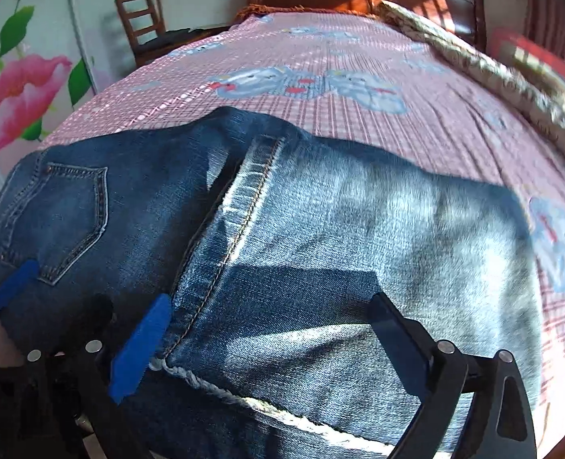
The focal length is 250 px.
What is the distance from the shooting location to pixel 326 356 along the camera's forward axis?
10.2 cm

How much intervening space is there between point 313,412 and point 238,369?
0.039m

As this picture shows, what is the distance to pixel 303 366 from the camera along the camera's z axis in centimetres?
9.9

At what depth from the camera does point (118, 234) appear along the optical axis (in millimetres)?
138

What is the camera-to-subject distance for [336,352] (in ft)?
0.336

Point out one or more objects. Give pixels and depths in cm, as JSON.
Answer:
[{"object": "jeans", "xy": [371, 232], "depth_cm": 13.9}]

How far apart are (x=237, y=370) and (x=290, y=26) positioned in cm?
110.7

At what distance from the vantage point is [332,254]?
13.2 cm

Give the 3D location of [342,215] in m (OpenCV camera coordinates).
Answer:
(0.035, -0.008, 0.145)

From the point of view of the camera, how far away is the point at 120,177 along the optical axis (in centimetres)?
16.3

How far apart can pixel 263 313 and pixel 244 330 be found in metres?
0.012

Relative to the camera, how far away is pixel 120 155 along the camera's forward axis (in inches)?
6.95

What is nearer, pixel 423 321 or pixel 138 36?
pixel 423 321

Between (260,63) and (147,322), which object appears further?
(260,63)

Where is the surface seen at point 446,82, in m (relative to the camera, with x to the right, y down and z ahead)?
(0.398, -0.349, 0.420)

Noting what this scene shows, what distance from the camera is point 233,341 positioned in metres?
0.105

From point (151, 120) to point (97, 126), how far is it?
0.367 feet

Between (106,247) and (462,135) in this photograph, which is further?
(462,135)
